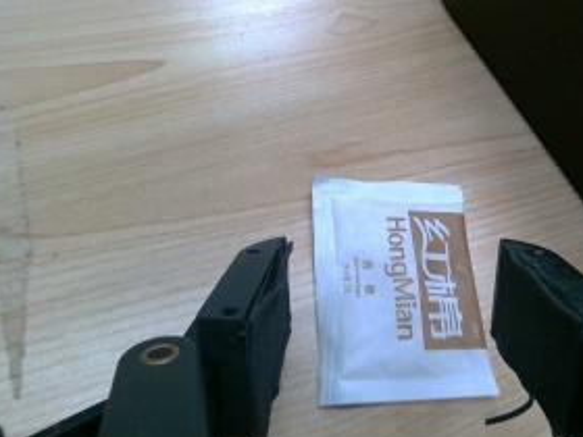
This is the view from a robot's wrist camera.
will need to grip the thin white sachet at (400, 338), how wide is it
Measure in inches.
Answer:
roughly 1.9 in
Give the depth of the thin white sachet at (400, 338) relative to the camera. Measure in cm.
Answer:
Looks like 12.9 cm.
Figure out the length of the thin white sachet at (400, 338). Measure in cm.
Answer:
around 6.9 cm
